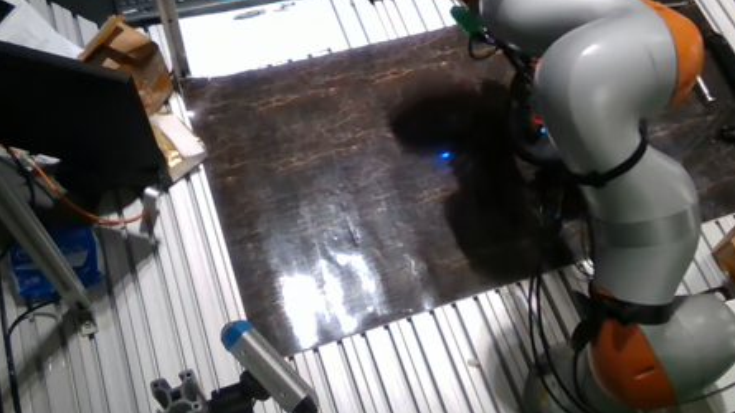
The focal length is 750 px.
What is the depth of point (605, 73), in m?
0.869
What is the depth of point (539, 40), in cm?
102.3
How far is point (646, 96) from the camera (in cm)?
88.9
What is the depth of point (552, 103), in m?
0.895
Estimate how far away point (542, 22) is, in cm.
100.6
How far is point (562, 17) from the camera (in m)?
0.995
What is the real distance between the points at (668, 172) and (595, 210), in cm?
10.2
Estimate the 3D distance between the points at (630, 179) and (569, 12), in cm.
24.2
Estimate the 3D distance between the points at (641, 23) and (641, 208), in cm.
22.3
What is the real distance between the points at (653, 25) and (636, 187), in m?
0.195
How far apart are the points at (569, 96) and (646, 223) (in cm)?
19.0
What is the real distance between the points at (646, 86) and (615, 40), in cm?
6.6
